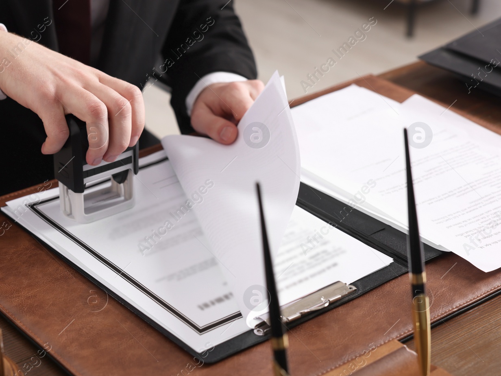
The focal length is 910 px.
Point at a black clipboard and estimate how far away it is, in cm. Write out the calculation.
Location: (320, 297)
Edges: (144, 320), (441, 251)
Apparent size = sqrt((441 - 144)**2 + (320 - 251)**2) = 305 px
Actual size ~ 23.5 cm
Depth = focal length * actual size / apparent size = 910 * 23.5 / 305 = 70.1 cm
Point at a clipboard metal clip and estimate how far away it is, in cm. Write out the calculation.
Location: (308, 304)
Edges: (252, 331), (353, 285)
Apparent size = sqrt((353 - 252)**2 + (331 - 285)**2) = 111 px
Actual size ~ 8.0 cm
Depth = focal length * actual size / apparent size = 910 * 8.0 / 111 = 65.6 cm
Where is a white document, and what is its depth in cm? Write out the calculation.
Location: (184, 258)
Edges: (2, 209), (387, 263)
Apparent size = sqrt((387 - 2)**2 + (263 - 209)**2) = 389 px
Actual size ~ 30.6 cm
Depth = focal length * actual size / apparent size = 910 * 30.6 / 389 = 71.6 cm
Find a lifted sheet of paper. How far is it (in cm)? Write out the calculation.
Location: (238, 186)
Edges: (248, 321), (275, 73)
Apparent size = sqrt((275 - 248)**2 + (321 - 73)**2) = 249 px
Actual size ~ 20.7 cm
Depth = focal length * actual size / apparent size = 910 * 20.7 / 249 = 75.7 cm
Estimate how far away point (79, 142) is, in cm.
73.0
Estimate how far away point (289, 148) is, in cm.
74.0
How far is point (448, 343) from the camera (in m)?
0.64
